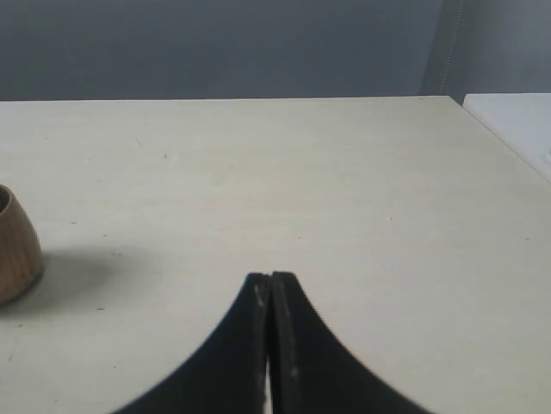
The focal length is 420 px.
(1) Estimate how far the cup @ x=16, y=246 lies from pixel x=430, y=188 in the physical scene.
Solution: 399 millimeters.
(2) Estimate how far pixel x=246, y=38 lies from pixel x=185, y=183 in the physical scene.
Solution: 495 millimeters.
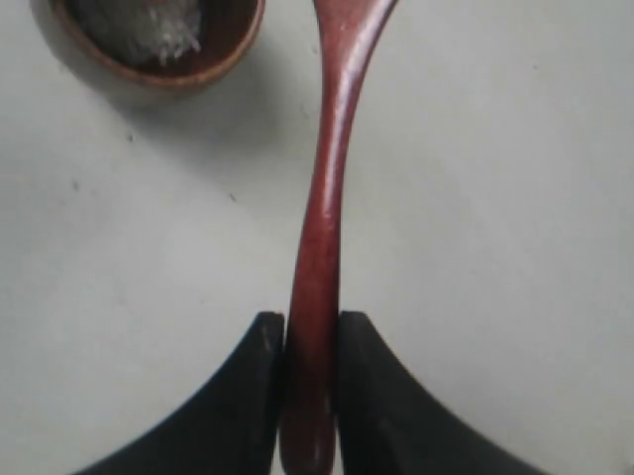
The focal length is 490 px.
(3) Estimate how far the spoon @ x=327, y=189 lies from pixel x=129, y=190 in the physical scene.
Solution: 146 millimeters.
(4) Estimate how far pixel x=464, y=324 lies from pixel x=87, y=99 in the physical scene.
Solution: 266 millimeters.
